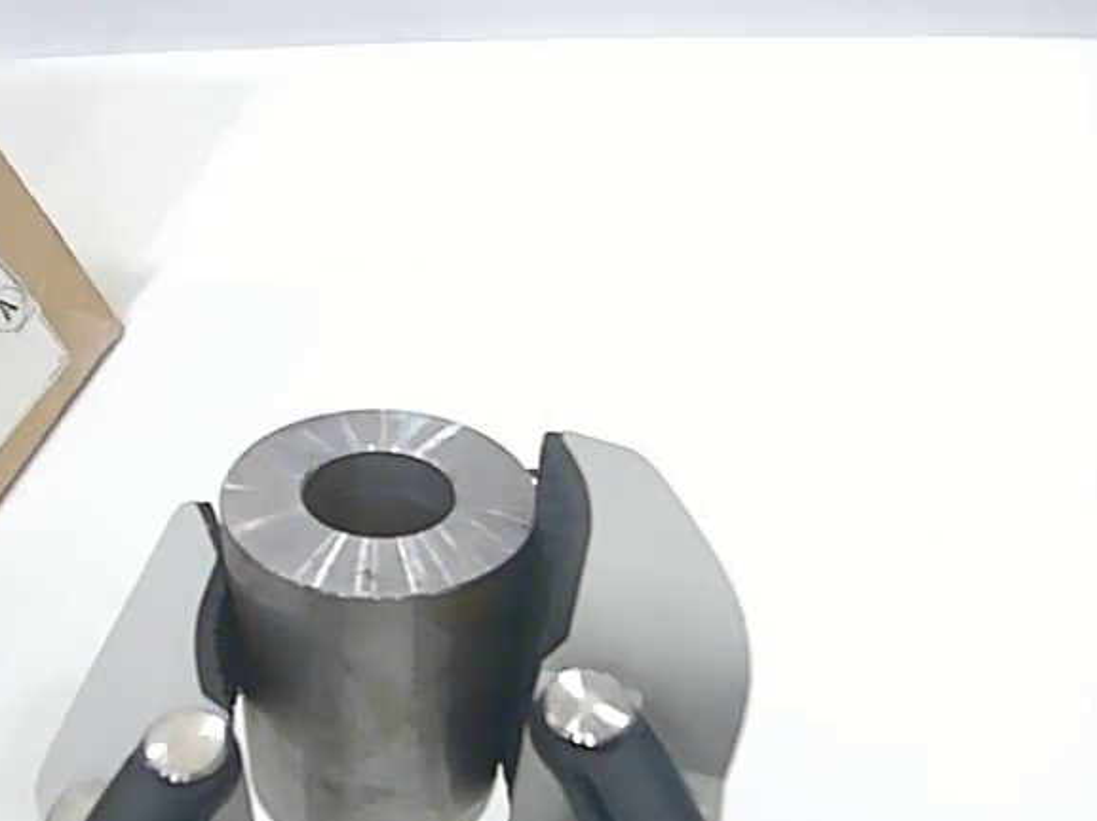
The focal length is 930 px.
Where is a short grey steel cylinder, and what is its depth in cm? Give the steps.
Position in the image: (343, 744)
Edge pixels: (240, 637), (518, 637)
Span in pixels = 518 − 240 = 278 px
Real span ≈ 3.2 cm
Distance from the camera = focal length × real span ÷ span in pixels = 930 × 3.2 ÷ 278 = 10.7 cm
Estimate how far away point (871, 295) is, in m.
0.271
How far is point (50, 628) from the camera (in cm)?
29.0
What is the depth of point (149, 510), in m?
0.303
